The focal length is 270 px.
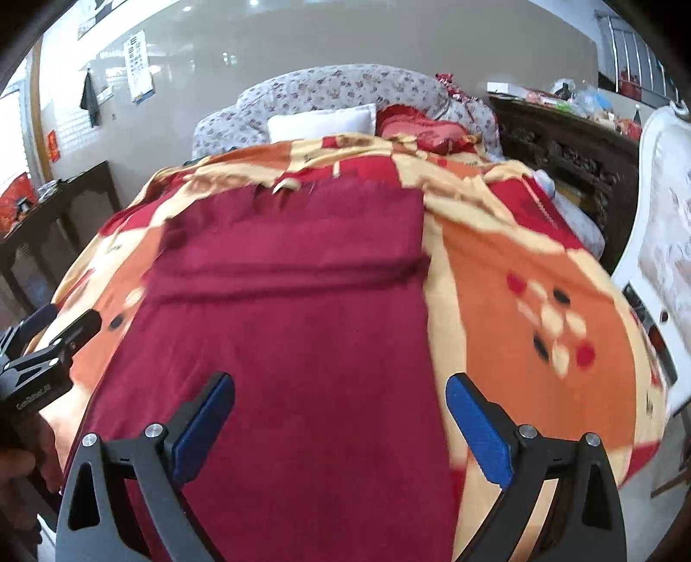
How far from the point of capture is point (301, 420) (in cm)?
17.5

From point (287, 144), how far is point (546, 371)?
72.5cm

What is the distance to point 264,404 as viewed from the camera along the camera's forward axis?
18.6cm

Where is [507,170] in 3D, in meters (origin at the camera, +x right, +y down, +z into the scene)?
(0.427, -0.327, 0.524)

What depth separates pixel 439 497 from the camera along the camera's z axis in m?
0.12

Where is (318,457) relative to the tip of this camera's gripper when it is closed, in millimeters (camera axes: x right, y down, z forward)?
(-17, 70, 25)

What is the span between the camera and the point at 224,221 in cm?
38.0

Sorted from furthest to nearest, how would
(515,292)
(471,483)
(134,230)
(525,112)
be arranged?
1. (525,112)
2. (134,230)
3. (515,292)
4. (471,483)

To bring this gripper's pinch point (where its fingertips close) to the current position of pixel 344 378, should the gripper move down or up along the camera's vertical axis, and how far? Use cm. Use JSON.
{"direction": "down", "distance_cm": 2.6}

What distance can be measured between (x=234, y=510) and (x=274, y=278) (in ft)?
0.77

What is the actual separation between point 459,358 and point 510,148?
4.414ft

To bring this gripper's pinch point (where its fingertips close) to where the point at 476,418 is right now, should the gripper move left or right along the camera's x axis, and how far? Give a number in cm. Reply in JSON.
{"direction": "right", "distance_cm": 4.7}

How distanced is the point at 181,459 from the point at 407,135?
1019 millimetres

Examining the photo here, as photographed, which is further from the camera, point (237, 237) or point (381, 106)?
point (381, 106)

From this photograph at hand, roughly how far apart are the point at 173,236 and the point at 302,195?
218 mm

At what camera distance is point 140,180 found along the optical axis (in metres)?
1.25

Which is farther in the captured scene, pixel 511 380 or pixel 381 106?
pixel 381 106

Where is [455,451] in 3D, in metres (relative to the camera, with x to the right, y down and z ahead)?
(0.082, 0.109, 0.153)

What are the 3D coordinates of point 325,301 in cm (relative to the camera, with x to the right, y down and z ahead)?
(-1.5, 0.3, 25.9)

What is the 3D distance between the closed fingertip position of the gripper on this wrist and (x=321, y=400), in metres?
0.07

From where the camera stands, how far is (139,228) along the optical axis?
42.6cm

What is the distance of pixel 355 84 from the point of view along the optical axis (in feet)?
2.62

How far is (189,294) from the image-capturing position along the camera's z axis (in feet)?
0.94

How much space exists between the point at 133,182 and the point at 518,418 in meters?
2.09

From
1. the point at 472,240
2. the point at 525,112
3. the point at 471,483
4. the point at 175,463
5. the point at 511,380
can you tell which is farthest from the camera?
the point at 525,112

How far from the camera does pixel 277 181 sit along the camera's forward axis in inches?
20.04

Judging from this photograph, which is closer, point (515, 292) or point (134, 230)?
point (515, 292)
